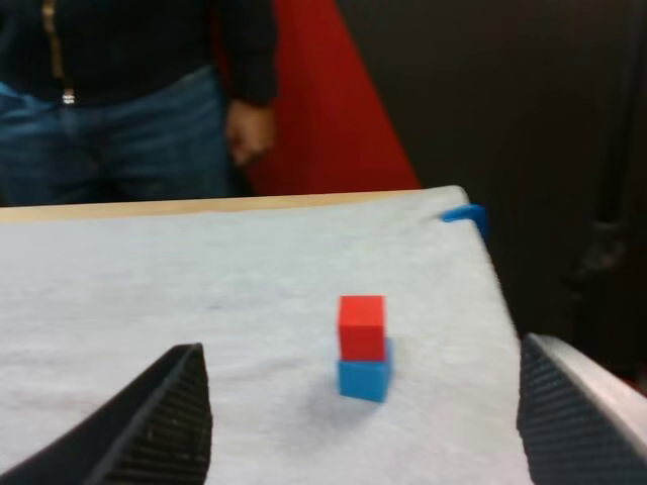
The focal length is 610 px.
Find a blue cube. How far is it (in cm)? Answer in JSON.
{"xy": [364, 376], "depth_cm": 51.3}
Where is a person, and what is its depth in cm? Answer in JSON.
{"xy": [112, 102], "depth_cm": 90.7}
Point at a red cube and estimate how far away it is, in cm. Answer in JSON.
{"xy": [360, 324], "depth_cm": 49.3}
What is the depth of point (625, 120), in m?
0.74
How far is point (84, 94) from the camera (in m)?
0.89
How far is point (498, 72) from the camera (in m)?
1.20
